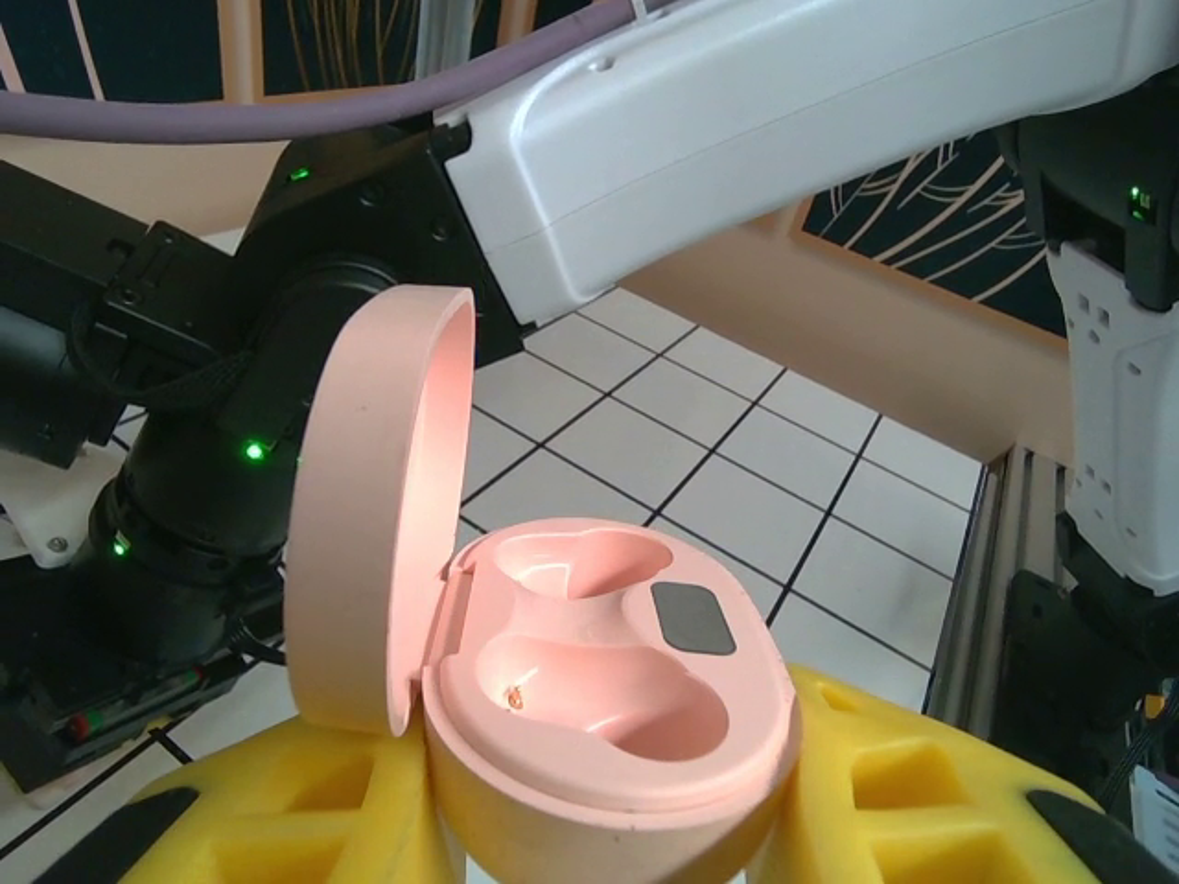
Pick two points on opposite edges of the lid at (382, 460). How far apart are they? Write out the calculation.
Real span ≈ 4.4 cm
Edges: (344, 728), (407, 285)
Span in pixels = √((407 − 344)² + (728 − 285)²) = 447 px
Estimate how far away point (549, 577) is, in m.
0.11
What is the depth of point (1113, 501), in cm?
33.3
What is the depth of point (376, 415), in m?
0.06
